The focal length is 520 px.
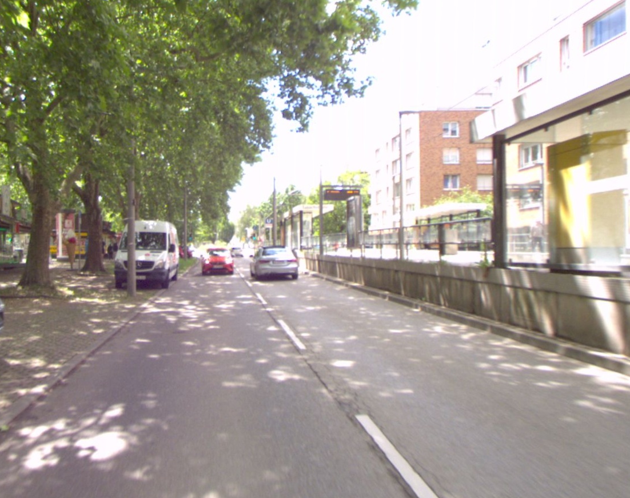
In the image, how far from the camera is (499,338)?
28.7 ft

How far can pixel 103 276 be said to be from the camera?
23.8 m

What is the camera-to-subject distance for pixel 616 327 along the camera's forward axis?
694cm

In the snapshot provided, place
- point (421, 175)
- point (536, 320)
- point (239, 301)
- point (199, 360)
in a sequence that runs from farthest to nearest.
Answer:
1. point (421, 175)
2. point (239, 301)
3. point (536, 320)
4. point (199, 360)

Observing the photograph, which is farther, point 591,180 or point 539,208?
point 539,208

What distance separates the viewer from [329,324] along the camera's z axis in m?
10.8

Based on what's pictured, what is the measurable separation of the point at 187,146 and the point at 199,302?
843 centimetres

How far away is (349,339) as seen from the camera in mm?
9228

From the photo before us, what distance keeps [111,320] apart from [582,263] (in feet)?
29.3

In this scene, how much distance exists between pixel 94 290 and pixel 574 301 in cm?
1503

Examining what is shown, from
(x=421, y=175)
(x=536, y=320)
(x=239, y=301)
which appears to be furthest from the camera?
(x=421, y=175)

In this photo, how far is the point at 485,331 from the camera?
9187 mm

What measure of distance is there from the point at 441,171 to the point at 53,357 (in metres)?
53.6

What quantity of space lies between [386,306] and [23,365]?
351 inches

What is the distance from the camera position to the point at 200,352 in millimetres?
8033

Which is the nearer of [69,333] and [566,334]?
[566,334]

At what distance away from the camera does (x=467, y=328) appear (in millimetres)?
9722

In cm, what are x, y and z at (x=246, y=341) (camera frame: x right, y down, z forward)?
(-127, 161, 900)

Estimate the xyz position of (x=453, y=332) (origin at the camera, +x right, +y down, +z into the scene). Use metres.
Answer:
(2.30, 1.49, 9.89)

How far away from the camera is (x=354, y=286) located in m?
18.1

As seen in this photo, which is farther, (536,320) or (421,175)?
(421,175)

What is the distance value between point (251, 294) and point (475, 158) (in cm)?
4593

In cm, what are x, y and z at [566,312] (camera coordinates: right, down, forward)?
(323, 86, 780)
